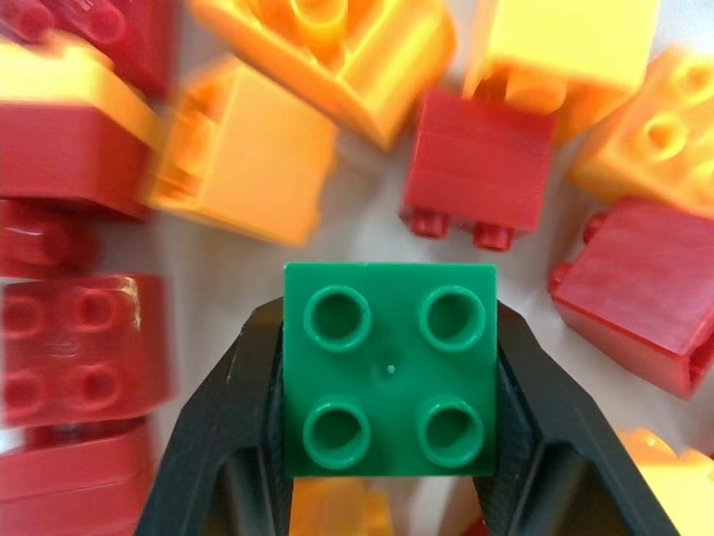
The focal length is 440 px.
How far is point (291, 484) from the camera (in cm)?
7.6
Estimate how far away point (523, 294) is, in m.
0.11
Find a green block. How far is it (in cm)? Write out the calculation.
Position in the image: (391, 343)
Edge pixels: (283, 369), (495, 369)
Apparent span = 495 - 283 = 212 px
Actual span ~ 3.3 cm
Depth = focal length * actual span / apparent span = 440 * 3.3 / 212 = 6.8 cm
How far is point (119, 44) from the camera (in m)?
0.09
